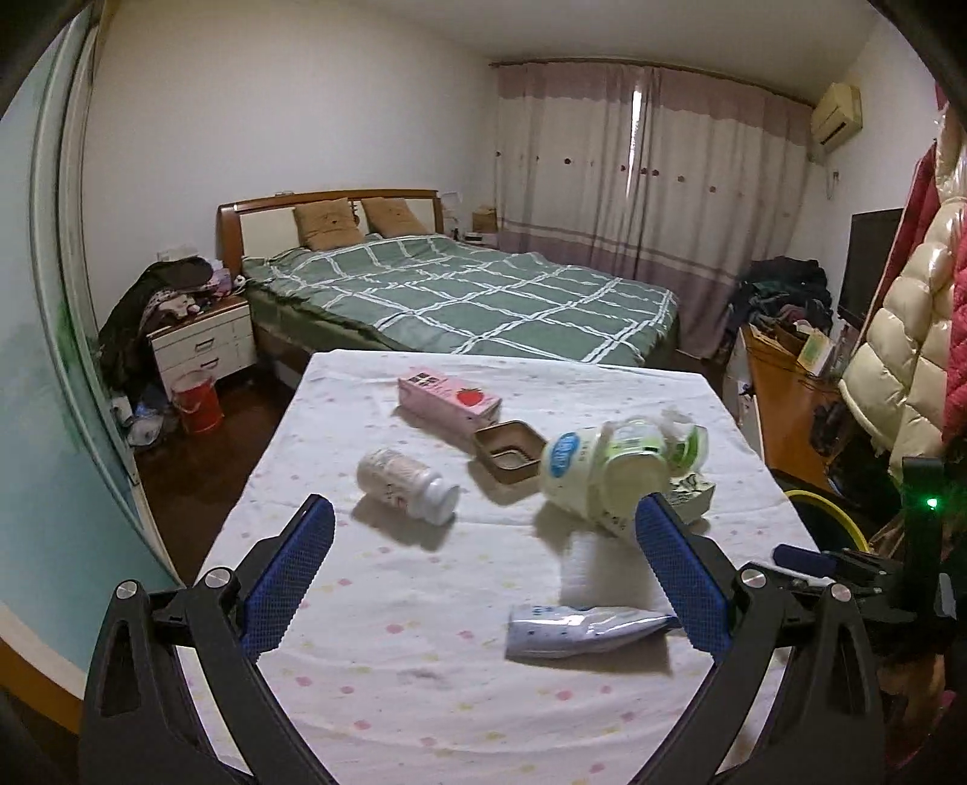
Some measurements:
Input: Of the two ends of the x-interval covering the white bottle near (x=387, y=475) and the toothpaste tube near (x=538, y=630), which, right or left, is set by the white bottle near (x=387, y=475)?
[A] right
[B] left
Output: B
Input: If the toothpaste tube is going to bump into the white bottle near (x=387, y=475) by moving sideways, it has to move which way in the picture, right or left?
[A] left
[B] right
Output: A
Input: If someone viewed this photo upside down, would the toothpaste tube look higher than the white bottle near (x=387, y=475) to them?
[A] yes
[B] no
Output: A
